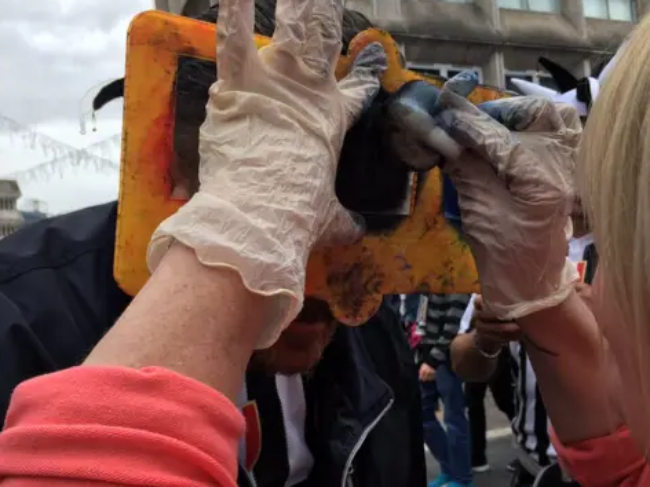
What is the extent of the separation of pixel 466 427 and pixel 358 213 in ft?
11.9

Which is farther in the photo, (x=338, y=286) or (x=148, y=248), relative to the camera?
(x=338, y=286)

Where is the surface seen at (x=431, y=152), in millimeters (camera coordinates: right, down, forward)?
(156, -134, 1043)

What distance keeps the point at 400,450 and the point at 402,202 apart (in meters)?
0.63

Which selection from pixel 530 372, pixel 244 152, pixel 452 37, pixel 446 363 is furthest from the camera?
pixel 452 37

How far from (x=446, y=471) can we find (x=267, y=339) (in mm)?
4117

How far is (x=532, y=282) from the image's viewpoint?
3.84ft

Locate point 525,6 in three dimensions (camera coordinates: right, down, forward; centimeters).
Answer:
(498, -589, 1793)

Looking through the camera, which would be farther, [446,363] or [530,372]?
[446,363]

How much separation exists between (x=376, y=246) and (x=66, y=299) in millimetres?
498

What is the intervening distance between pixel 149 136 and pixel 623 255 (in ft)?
2.15

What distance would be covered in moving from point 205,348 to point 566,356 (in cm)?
81

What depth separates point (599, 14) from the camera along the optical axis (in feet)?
60.8

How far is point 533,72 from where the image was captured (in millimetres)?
17672

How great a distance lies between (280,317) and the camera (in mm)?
840

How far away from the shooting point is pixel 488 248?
1114mm

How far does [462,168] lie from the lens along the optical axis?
1.08 meters

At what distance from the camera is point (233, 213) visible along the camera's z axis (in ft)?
2.72

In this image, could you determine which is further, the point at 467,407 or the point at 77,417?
the point at 467,407

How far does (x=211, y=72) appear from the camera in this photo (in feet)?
3.41

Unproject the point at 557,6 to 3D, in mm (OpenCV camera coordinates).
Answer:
(5876, -6010, 18291)

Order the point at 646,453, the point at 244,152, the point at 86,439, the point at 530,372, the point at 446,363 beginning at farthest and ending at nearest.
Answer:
the point at 446,363, the point at 530,372, the point at 244,152, the point at 646,453, the point at 86,439

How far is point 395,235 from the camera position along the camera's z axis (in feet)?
3.95
